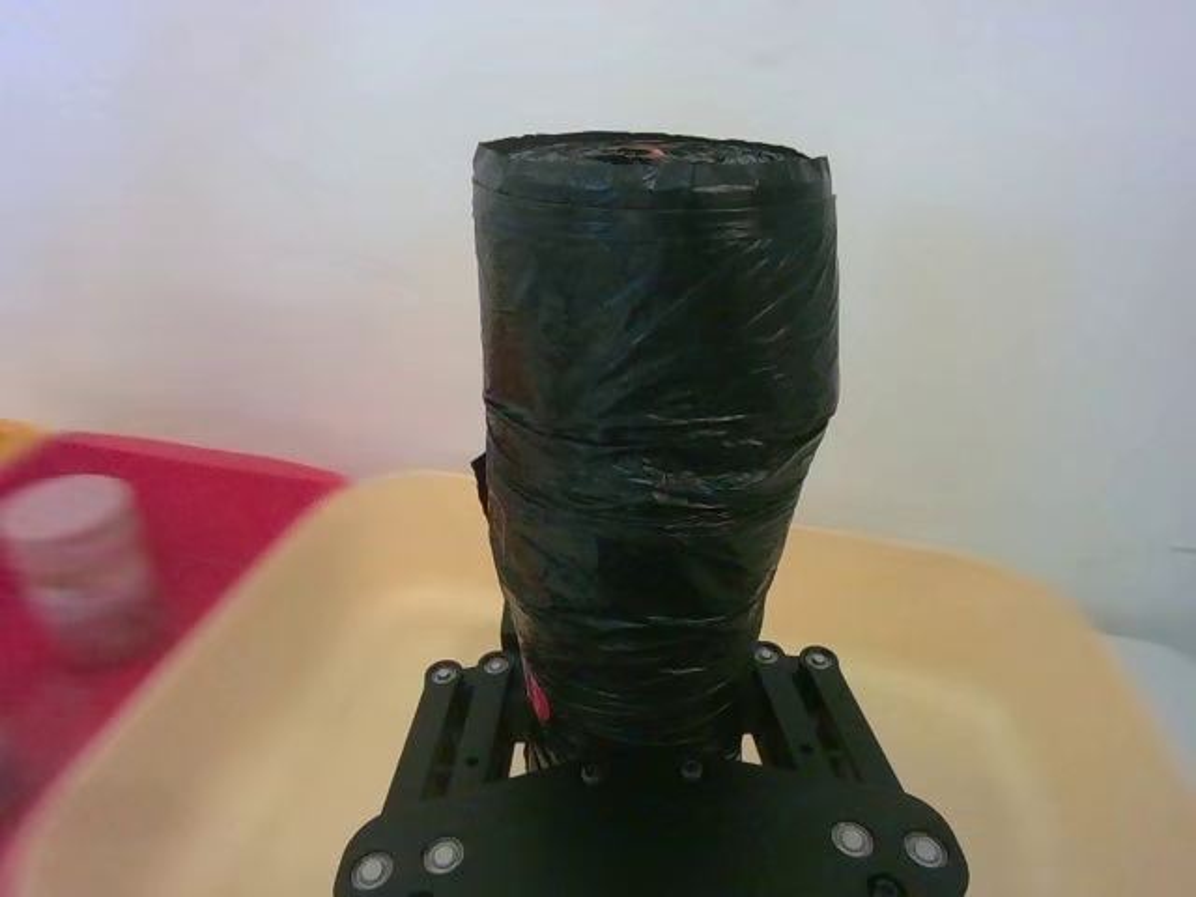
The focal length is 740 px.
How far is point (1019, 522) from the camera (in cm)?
42.7
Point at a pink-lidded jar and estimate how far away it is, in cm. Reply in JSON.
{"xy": [71, 541], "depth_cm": 31.4}
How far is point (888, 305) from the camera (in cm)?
37.5
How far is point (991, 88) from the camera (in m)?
0.323
